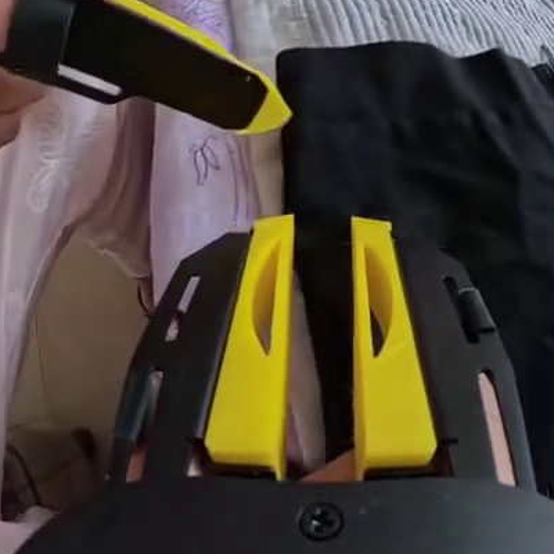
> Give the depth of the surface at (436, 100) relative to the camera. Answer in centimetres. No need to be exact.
18 cm
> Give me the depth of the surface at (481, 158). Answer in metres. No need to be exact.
0.17 m
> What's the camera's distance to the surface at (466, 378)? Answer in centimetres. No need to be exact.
7 cm
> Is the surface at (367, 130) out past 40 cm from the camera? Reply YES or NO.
NO
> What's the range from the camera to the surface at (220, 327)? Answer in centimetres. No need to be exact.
8 cm
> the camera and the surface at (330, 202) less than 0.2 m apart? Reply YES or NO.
YES
